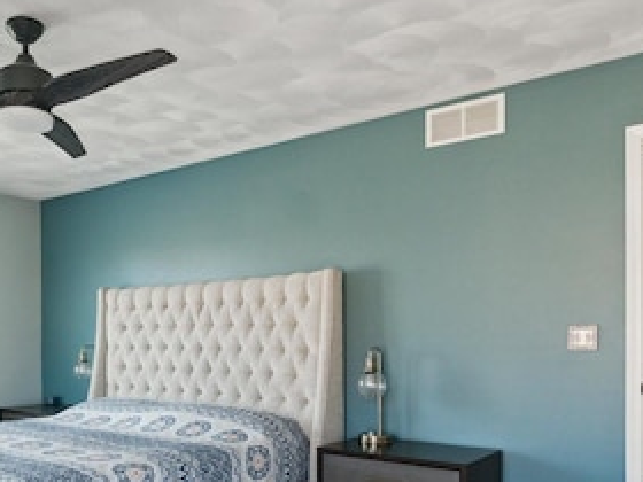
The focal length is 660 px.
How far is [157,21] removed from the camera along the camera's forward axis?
2.91m

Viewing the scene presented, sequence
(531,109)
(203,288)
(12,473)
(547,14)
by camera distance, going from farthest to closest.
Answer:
(203,288), (531,109), (547,14), (12,473)

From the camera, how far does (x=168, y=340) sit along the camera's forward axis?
4.81 meters

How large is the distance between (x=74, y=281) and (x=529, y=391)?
3950 millimetres

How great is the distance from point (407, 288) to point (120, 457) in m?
2.06

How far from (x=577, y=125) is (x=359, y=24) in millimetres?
1382

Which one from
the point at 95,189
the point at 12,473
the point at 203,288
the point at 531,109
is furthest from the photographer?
the point at 95,189

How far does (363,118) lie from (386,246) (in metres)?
0.82

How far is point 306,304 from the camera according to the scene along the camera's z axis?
4249mm

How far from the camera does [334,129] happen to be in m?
4.54

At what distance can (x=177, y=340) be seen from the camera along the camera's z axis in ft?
15.6

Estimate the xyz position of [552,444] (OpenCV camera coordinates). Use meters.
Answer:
(1.19, 1.10, 3.63)

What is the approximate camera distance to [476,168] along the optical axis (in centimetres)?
405

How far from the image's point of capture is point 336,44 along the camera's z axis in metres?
3.32

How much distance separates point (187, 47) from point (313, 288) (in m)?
1.71

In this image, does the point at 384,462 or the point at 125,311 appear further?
the point at 125,311

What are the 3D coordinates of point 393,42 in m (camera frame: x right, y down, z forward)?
(0.30, -0.90, 3.35)

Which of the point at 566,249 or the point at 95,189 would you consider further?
the point at 95,189

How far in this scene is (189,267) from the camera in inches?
199

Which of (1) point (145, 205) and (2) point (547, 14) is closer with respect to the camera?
(2) point (547, 14)

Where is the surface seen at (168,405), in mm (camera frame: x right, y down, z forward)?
(-1039, 1115, 4241)

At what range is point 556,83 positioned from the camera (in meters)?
3.90

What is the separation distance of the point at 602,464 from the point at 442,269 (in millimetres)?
1327
